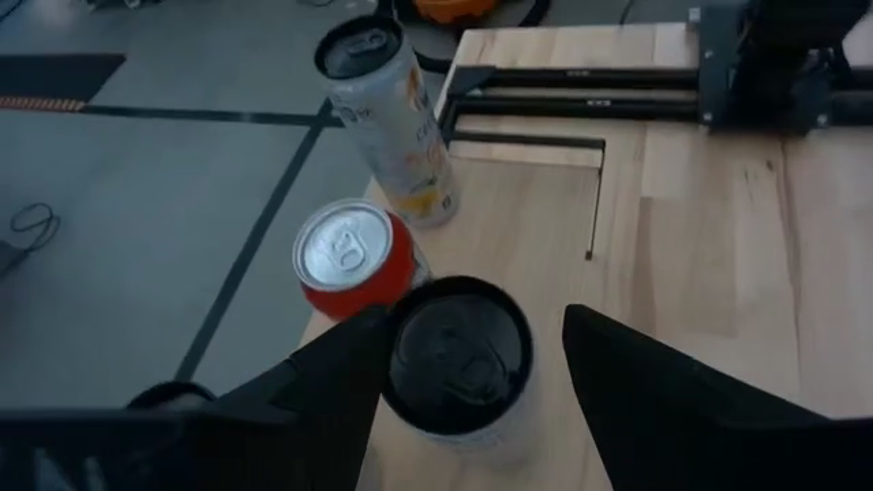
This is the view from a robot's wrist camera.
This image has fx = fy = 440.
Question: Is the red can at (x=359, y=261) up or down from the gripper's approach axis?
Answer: For pointing at the red can at (x=359, y=261), the required vertical shift in the tool frame is down.

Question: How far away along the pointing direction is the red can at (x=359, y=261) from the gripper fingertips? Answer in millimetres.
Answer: Along the tool axis, the red can at (x=359, y=261) sits beyond the tool tip by 104 millimetres.

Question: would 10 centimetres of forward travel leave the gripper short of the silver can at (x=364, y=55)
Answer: Yes

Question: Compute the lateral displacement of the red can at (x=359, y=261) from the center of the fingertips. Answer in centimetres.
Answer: The side-to-side move that centers the gripper on the red can at (x=359, y=261) is 5.0 centimetres left.

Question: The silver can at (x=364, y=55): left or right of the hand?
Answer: From the hand's current position, the silver can at (x=364, y=55) is to the left.

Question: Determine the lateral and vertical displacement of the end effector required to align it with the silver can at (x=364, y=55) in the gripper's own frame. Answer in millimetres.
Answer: The sideways and vertical offset from the gripper's axis to the silver can at (x=364, y=55) is 52 millimetres left and 74 millimetres up.

